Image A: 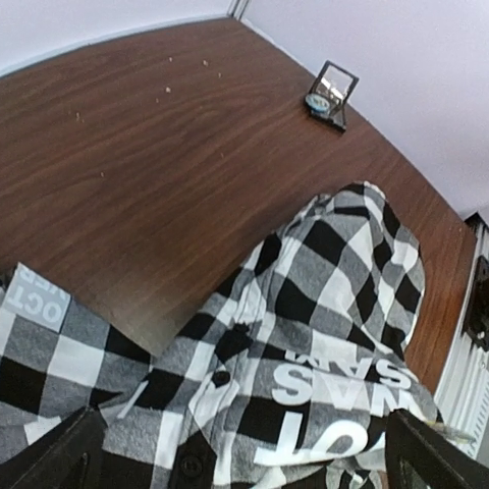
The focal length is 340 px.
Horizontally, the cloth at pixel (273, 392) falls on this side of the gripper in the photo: right
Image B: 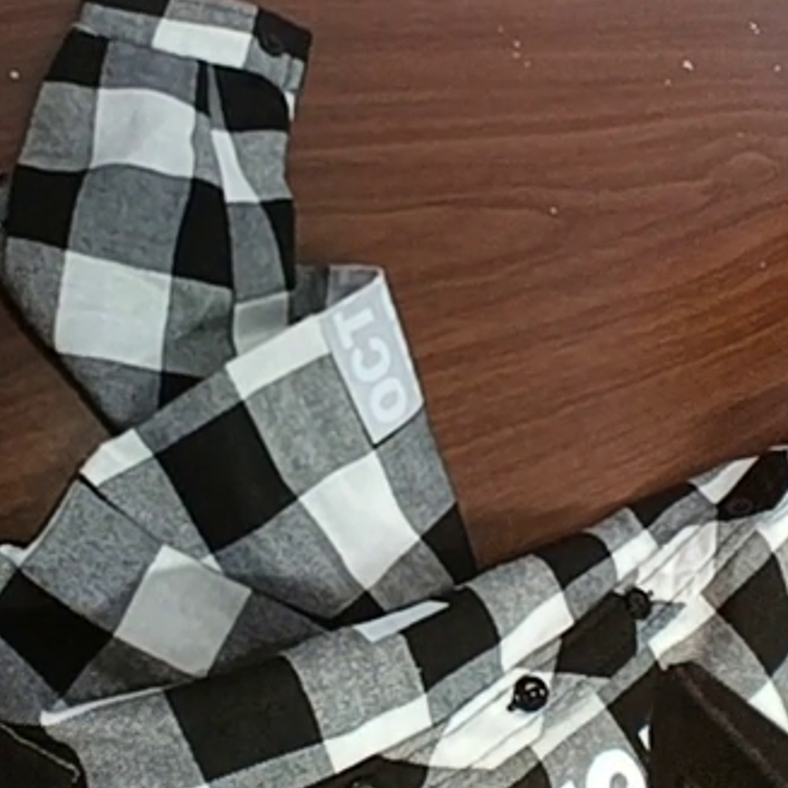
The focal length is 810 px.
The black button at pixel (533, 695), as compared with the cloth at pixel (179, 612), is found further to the right in the image.
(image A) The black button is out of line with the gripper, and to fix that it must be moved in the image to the right.
